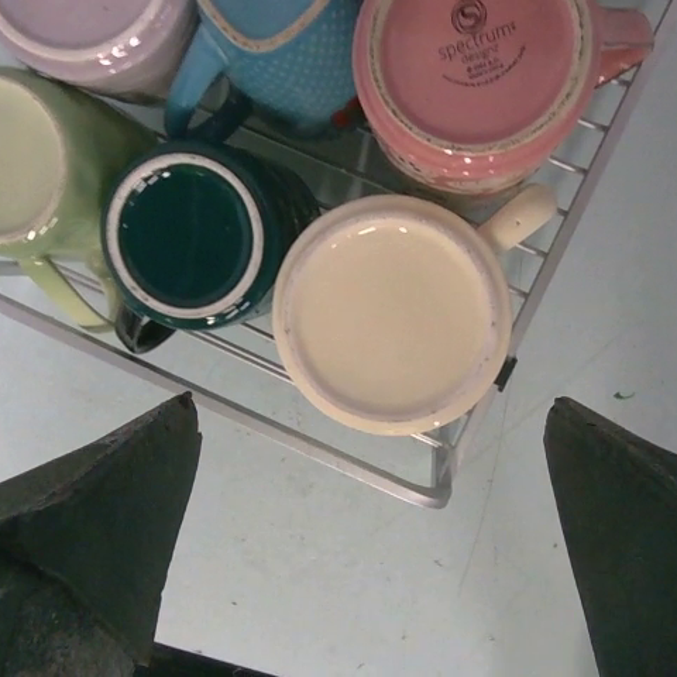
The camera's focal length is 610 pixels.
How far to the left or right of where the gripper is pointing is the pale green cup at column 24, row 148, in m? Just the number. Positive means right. -0.148
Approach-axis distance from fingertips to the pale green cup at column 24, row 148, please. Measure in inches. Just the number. 5.7
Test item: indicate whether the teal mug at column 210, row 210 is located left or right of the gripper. left
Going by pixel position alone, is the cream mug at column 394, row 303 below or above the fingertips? above
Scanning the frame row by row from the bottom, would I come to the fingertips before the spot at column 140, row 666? no
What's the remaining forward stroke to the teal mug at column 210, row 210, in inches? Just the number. 4.8
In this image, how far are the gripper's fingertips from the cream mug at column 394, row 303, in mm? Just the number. 109
